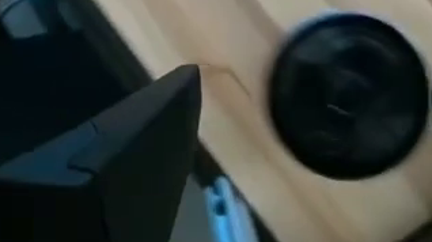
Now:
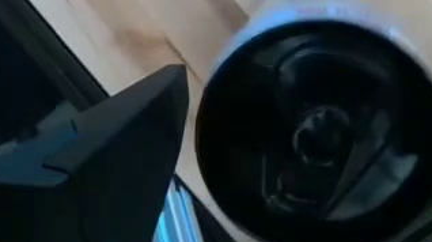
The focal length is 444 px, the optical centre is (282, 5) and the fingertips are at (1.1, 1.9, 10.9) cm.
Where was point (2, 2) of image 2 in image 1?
[102, 41]
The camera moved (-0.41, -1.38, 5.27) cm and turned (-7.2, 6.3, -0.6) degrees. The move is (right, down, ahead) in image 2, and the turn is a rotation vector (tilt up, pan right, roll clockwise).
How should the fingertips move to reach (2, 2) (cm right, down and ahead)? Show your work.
Match in image 1: (102, 41)
Lens distortion: small
Corrected for the turn = (102, 41) rotated by (7.2, -6.3, 0.6) degrees = (43, -17)
Disparity in x = 43 - 2 = 41 px
Pixels from centre = 43 - 282 = -239 px
Depth = (focal length * move right - pixels from centre * move ahead) / disparity = (444 * (-0.41) - (-239) * 5.27) / 41 = (-182.04 - (-1259.53)) / 41 = 1077.49 / 41 = 26.3 cm
Right of the camera: about -16.8 cm
Down from the camera: about -0.2 cm
Offset = (right, down, depth) - fingertips = (-16.8, -0.2, 26.3) - (1.1, 1.9, 10.9) = (-17.9, -2.1, 15.4) cm
Is that point where the fingertips would close? no
